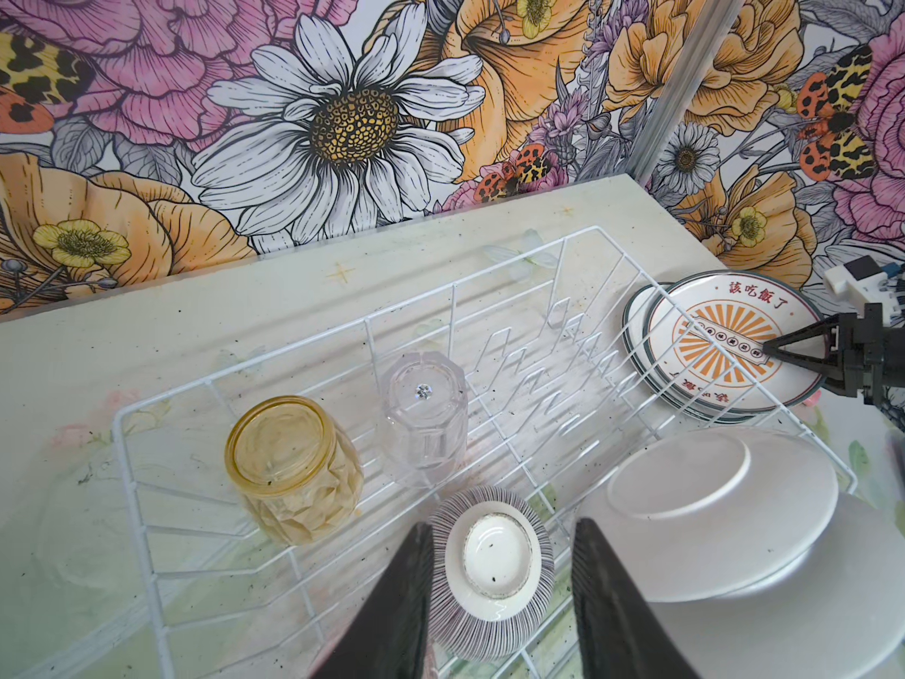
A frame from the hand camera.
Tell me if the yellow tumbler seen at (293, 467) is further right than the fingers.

No.

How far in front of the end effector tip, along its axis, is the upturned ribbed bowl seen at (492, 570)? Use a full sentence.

The upturned ribbed bowl seen at (492, 570) lies ahead of the gripper tips, along the gripper axis, by 0.101 metres.

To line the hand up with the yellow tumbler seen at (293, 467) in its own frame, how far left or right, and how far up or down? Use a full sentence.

Aligning the claw with the yellow tumbler seen at (293, 467) in the gripper's frame takes 0.130 metres left and 0.093 metres down.

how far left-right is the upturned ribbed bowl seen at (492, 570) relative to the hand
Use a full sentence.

The lateral move that lines the hand up with the upturned ribbed bowl seen at (492, 570) is 0.007 metres left.

